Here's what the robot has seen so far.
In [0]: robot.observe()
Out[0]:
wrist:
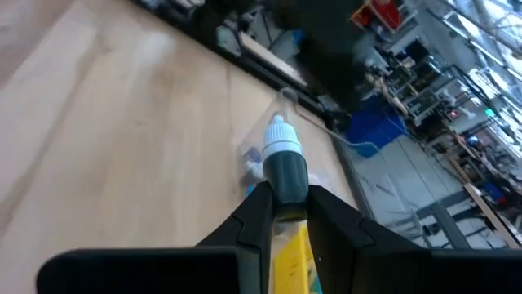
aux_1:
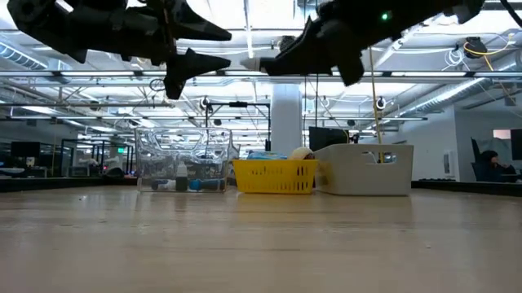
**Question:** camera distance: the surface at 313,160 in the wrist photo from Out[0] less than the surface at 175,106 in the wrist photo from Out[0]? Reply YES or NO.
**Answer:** NO

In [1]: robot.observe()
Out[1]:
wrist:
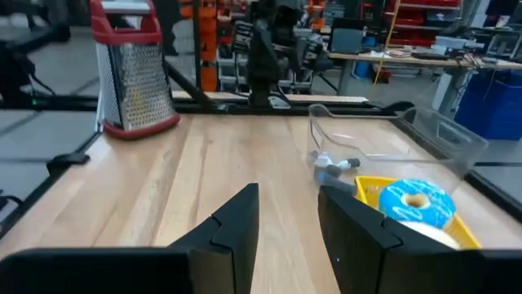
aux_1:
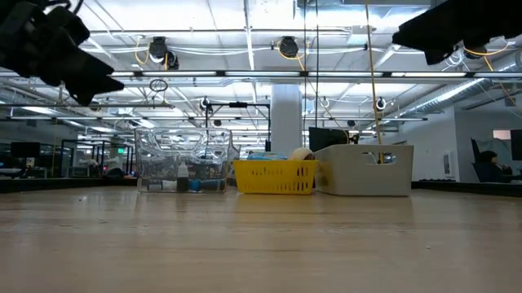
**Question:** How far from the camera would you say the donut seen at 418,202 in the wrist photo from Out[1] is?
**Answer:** 323 millimetres

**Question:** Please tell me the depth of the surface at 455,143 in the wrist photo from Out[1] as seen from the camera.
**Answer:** 488 millimetres

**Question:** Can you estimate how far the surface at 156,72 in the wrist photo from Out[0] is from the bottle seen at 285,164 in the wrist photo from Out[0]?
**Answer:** 322 millimetres

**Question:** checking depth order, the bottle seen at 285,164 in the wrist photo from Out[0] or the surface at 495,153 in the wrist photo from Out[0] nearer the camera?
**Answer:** The bottle seen at 285,164 in the wrist photo from Out[0]

